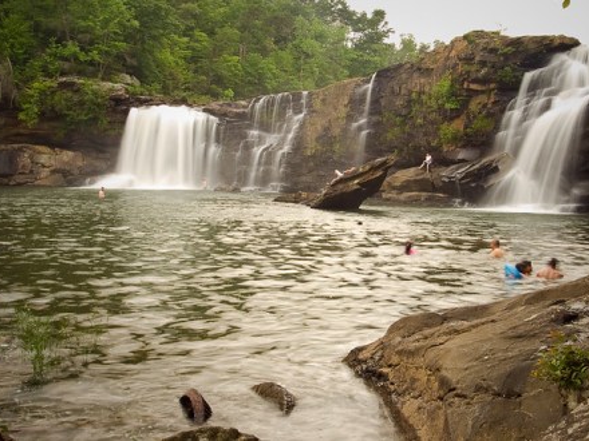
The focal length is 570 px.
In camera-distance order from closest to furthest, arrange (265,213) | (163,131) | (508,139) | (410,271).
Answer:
(410,271) → (265,213) → (508,139) → (163,131)

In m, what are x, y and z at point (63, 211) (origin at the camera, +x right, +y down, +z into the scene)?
(-10.61, -0.40, 26.83)

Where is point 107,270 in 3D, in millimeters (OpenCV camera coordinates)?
(-4361, 1175, 13604)

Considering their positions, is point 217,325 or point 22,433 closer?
point 22,433

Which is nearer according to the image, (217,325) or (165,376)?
(165,376)

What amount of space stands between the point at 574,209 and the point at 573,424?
34.7 metres

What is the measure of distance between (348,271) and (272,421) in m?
8.84

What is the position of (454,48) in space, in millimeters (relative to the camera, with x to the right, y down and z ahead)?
(12560, -13495, 44444)

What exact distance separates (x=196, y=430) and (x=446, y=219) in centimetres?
2549

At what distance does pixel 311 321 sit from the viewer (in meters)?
9.94

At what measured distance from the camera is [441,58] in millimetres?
45386

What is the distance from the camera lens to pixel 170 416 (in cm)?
603

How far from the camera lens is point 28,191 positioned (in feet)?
130

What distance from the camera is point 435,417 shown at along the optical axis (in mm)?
5633

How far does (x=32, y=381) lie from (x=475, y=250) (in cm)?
1464

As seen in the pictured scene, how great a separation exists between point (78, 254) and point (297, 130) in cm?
3977

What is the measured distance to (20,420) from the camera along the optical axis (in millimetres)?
5800

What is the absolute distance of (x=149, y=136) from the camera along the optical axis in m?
52.3

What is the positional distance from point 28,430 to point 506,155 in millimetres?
37040

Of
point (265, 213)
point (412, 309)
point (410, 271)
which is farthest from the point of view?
point (265, 213)

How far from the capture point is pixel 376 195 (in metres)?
45.7

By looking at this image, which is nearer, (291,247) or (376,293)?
(376,293)

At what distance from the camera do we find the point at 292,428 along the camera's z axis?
5.87 meters
